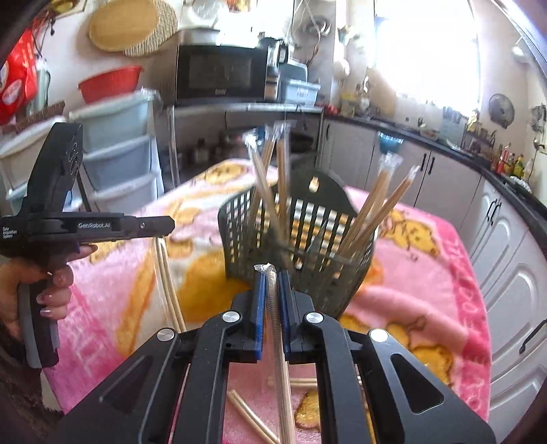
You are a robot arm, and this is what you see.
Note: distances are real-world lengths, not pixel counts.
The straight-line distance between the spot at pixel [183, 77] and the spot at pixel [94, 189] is 562 millimetres.
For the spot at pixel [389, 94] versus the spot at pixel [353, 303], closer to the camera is the spot at pixel [353, 303].
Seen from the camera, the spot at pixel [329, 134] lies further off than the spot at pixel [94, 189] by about 875 millimetres.
